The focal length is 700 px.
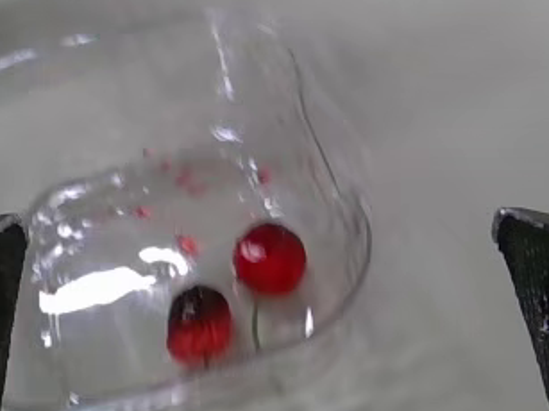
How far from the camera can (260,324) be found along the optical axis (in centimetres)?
29.6

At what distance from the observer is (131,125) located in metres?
0.354

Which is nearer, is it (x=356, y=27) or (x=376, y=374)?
(x=376, y=374)

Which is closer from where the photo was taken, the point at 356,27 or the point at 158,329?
the point at 158,329

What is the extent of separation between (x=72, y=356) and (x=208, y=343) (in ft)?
0.205

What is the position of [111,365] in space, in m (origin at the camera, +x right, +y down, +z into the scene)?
(-0.068, 0.066, 0.290)

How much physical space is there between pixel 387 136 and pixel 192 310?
0.131 meters

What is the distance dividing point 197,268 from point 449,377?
112mm

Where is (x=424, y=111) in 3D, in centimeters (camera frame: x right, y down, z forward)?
(7.3, -4.6, 35.1)

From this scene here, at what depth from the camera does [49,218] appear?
1.075 ft

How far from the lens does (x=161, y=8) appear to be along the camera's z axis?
0.399 m

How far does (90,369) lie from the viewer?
0.949 ft

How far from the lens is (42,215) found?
0.329m

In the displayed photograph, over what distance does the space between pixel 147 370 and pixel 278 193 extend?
0.326 feet

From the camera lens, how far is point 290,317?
297mm

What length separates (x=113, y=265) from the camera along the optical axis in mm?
313

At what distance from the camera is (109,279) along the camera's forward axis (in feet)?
1.016

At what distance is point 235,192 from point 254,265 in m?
0.052

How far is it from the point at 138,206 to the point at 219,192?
0.127 ft

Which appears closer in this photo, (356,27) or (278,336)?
(278,336)

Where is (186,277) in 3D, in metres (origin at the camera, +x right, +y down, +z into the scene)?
(-0.039, 0.032, 0.309)
